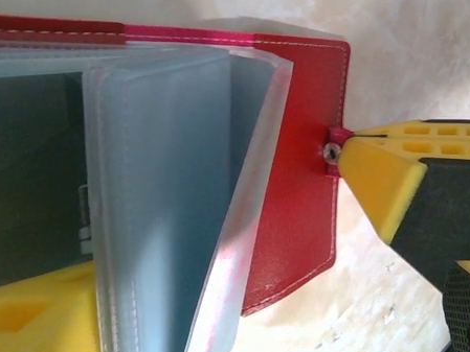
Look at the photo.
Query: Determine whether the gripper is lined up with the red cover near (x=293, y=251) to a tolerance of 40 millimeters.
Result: no
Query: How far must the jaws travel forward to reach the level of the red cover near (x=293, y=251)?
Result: 6.8 centimeters
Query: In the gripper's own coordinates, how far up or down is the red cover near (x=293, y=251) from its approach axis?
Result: 5.4 centimeters down
